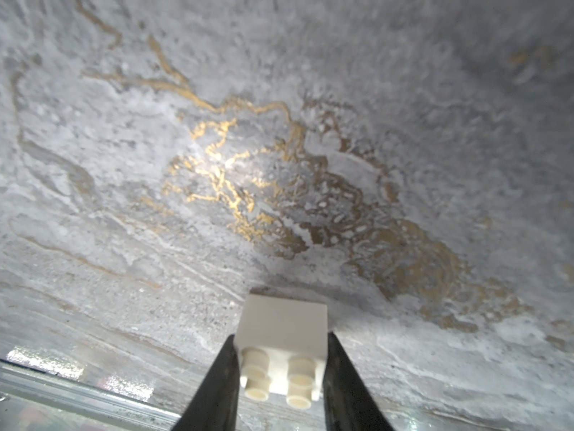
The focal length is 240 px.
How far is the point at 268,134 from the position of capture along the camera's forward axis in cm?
6.4

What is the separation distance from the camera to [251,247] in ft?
0.28

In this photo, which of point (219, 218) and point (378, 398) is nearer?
point (219, 218)

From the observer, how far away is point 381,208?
7.0 cm

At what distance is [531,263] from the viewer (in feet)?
0.24

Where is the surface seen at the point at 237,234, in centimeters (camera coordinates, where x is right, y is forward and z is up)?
(-1.7, 8.4, -0.6)

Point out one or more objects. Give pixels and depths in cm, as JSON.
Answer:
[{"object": "grey marbled table", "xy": [286, 149], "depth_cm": 6.5}]

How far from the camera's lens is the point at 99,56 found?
59 millimetres

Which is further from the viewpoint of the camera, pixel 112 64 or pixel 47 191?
pixel 47 191

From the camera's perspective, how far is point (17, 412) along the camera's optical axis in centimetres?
27.4

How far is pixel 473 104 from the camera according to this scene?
0.175ft

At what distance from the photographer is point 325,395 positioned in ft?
0.29

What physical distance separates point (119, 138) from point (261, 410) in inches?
6.78

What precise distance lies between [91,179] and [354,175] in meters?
0.09

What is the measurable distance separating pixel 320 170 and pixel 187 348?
0.407 feet

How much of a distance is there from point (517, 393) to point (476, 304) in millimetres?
61

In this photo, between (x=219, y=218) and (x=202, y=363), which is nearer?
(x=219, y=218)

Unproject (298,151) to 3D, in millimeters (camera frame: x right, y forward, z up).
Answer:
(3, 65, 16)
